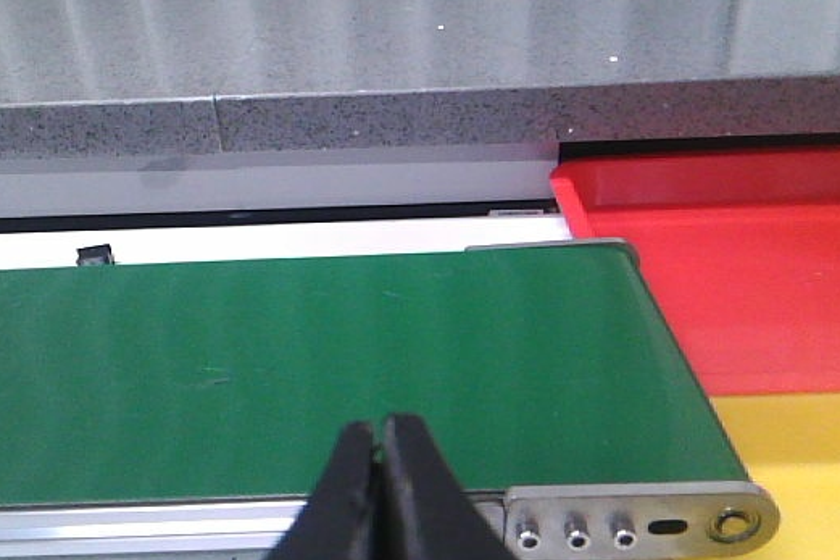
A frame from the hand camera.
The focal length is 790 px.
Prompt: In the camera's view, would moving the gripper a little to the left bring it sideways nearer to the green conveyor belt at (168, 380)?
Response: yes

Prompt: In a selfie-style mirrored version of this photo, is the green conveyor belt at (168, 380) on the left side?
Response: no

